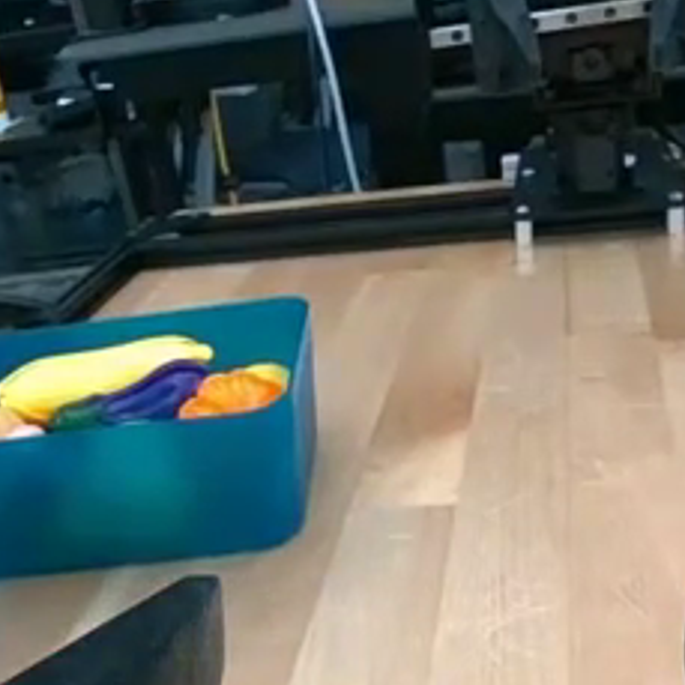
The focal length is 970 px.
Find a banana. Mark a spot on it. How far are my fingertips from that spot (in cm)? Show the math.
Where the fingertips would meet: at (463, 622), depth ≈ 11.0 cm
Banana: at (70, 378), depth ≈ 44.0 cm
Ahead = object depth - fingertip depth = 44.0 - 11.0 = 33.0 cm
Right of the fingertips ≈ -14.8 cm
Down from the fingertips ≈ -5.3 cm
Total distance = sqrt(ahead^2 + right^2 + down^2) = sqrt(33.0^2 + (-14.8)^2 + (-5.3)^2) = 36.6 cm
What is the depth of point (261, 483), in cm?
38.6
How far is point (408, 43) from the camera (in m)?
0.967
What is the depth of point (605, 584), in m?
0.352
